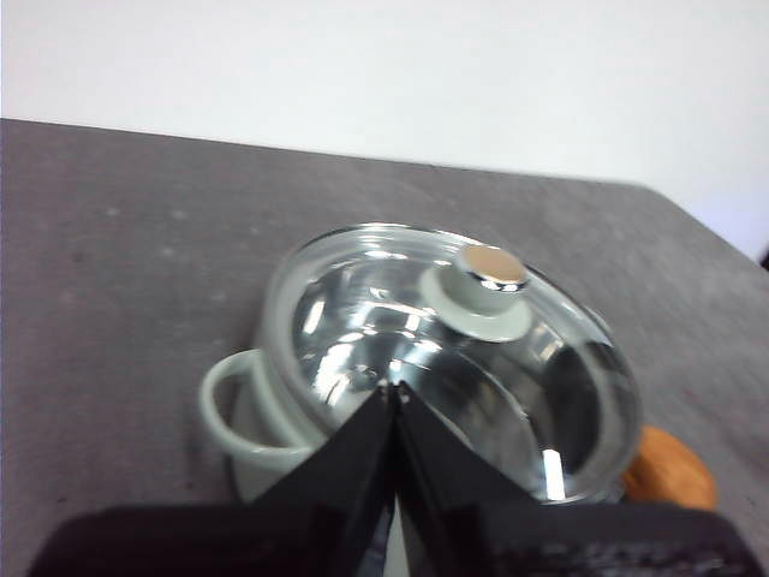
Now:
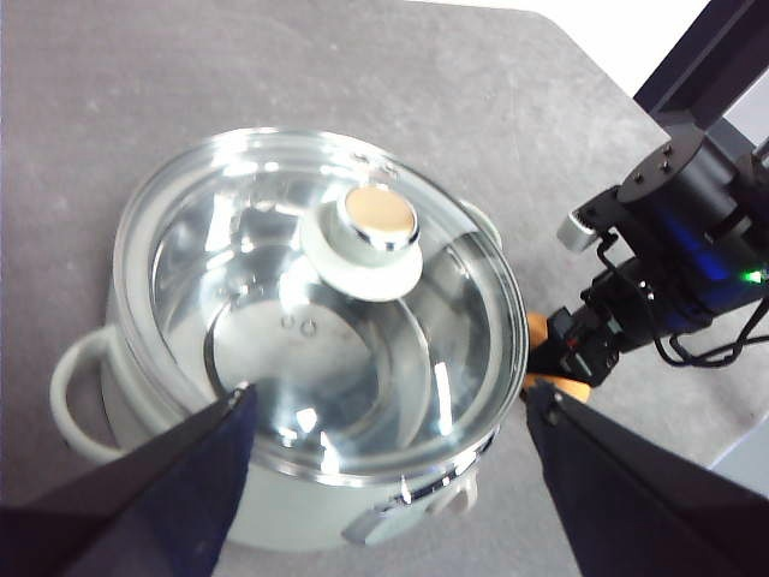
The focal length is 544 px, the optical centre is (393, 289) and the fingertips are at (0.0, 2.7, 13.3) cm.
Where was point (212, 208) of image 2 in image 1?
[346, 286]
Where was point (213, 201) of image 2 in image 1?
[348, 279]
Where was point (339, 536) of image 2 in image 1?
out of view
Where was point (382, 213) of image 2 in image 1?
[494, 264]
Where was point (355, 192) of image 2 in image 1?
[471, 248]
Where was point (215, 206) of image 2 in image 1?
[350, 284]
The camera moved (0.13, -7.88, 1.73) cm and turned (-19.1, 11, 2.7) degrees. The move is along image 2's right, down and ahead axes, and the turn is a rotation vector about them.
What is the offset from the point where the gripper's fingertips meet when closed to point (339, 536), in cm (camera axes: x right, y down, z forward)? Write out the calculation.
Same point in image 1: out of view, so can't triangulate
Estimated depth ≈ 29.5 cm
Right of the camera = (x - centre x) * depth / focal length = (339 - 393) * 29.5 / 544 = -2.9 cm
Down from the camera = (y - centre y) * depth / focal length = (536 - 289) * 29.5 / 544 = 13.4 cm
From the fingertips = (right, down, depth) - fingertips = (-2.9, 13.4, 29.5) - (0.0, 2.7, 13.3) = (-2.9, 10.7, 16.2) cm
Between the fingers? no
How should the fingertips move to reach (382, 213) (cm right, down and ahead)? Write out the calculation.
Same point in image 1: (494, 264)
Lens distortion: small
Without the rotation = (494, 264) rotated by (19.1, -11, -2.7) degrees = (385, 71)
Shift in y = 71 - 213 = -142 px
Pixels from centre = 71 - 289 = -218 px
Depth = (focal length * move down - pixels from centre * move ahead) / shift = (544 * (-7.88) - (-218) * 1.73) / (-142) = (-4286.72 - (-377.14)) / (-142) = -3909.58 / (-142) = 27.5 cm
Right of the camera = (x - centre x) * depth / focal length = (382 - 393) * 27.5 / 544 = -0.6 cm
Down from the camera = (y - centre y) * depth / focal length = (213 - 289) * 27.5 / 544 = -3.8 cm
From the fingertips = (right, down, depth) - fingertips = (-0.6, -3.8, 27.5) - (0.0, 2.7, 13.3) = (-0.6, -6.5, 14.2) cm
Between the fingers? no
